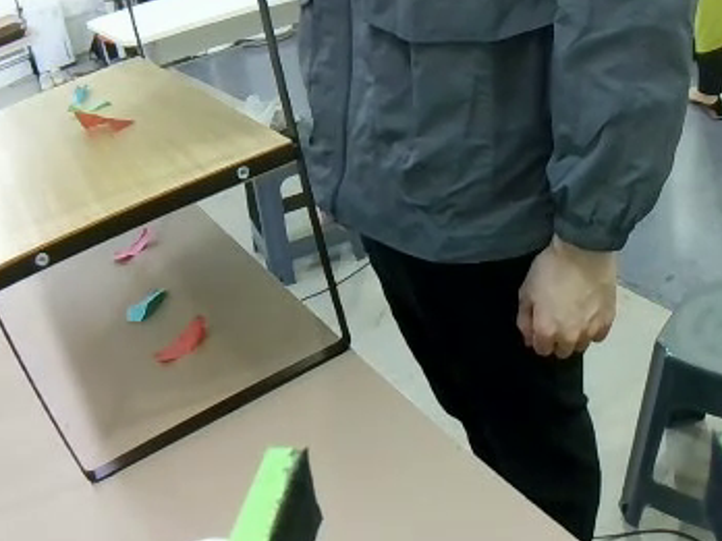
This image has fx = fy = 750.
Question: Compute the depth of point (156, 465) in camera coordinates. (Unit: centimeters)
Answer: 47.1cm

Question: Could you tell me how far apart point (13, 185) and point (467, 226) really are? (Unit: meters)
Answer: 0.383m

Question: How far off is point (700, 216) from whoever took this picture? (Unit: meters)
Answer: 2.115m

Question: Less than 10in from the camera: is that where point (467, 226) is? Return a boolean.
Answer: false

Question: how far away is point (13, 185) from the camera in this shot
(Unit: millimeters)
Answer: 493mm

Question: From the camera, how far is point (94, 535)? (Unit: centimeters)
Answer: 42.5cm

